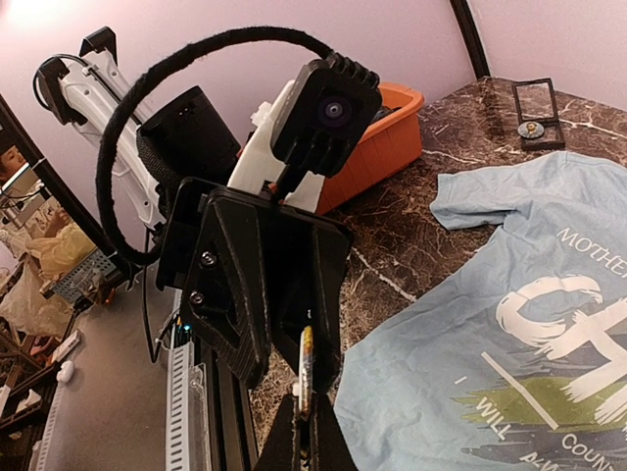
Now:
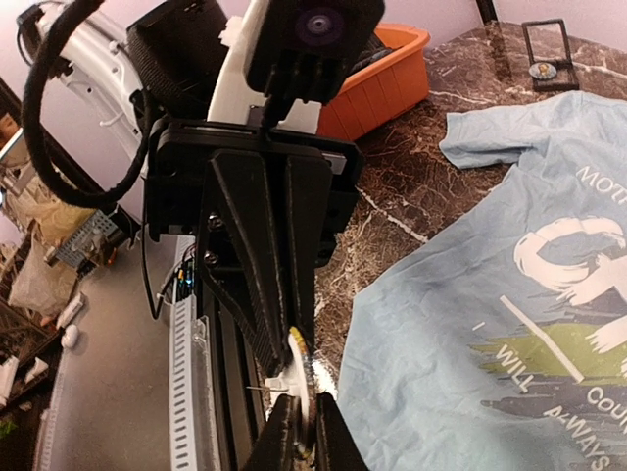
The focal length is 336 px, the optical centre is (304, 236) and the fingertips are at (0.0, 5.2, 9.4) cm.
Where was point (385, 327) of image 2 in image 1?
[374, 380]
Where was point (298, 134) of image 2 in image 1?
[302, 211]
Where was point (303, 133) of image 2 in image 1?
[305, 211]
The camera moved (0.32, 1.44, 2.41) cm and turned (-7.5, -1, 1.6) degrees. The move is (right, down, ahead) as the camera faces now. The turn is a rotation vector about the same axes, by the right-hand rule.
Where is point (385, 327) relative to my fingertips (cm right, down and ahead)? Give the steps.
Match in image 1: (374, 380)
Lens distortion: too large to triangulate
Estimated depth ≈ 27.0 cm
Right of the camera ≈ 6.8 cm
Down from the camera ≈ 7.6 cm
From the fingertips = (right, down, depth) - fingertips = (6.8, 7.6, 27.0) - (0.0, 5.2, 9.4) = (6.8, 2.4, 17.6) cm
Would the fingertips close on that exact spot? no
